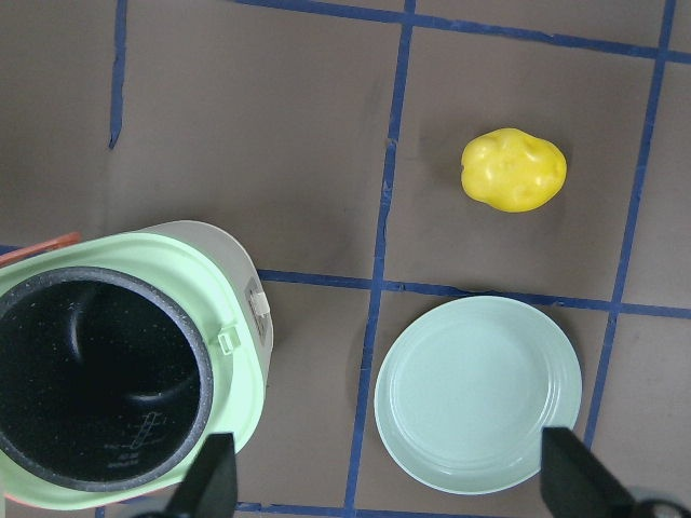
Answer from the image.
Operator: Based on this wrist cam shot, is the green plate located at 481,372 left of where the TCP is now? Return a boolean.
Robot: false
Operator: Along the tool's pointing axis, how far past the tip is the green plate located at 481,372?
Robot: Ignoring sideways offset, the green plate located at 481,372 is ahead of the fingertips along the gripper's pointing direction by 32.2 cm.
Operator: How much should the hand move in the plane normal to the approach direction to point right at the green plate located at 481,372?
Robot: The sideways and vertical offset from the gripper's axis to the green plate located at 481,372 is 11.7 cm right and 8.4 cm down.
